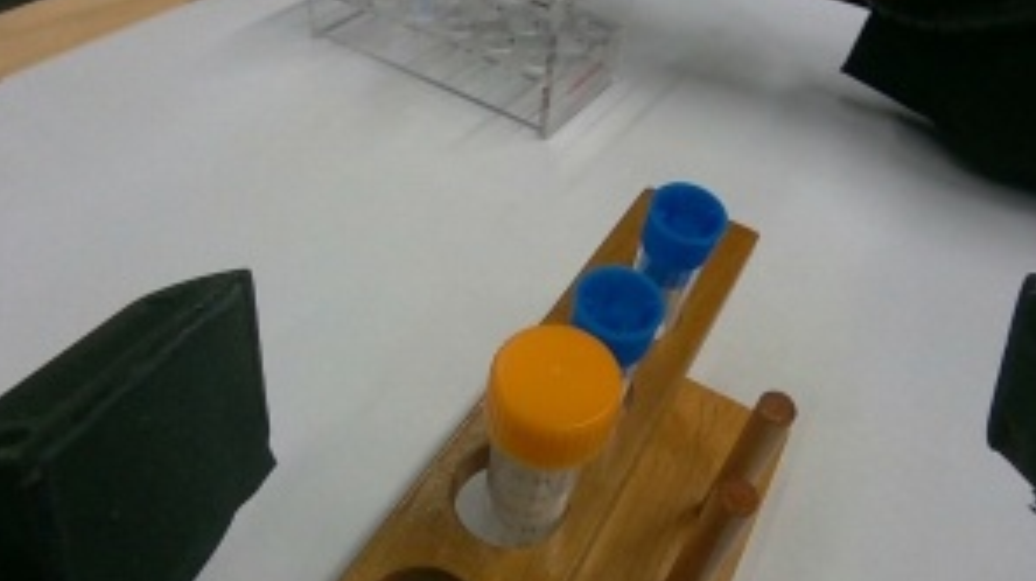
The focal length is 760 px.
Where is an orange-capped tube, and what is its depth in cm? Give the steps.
Pixel: (554, 393)
Edges: (491, 435), (607, 435)
Size in the image = 607 − 491 = 116 px
Physical size ≈ 1.8 cm
Depth = focal length × physical size ÷ size in the image = 760 × 1.8 ÷ 116 = 11.8 cm
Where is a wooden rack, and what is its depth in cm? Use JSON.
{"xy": [635, 561], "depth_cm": 21.3}
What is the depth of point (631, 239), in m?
0.203
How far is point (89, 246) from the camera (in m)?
0.295
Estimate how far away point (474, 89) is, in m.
0.398
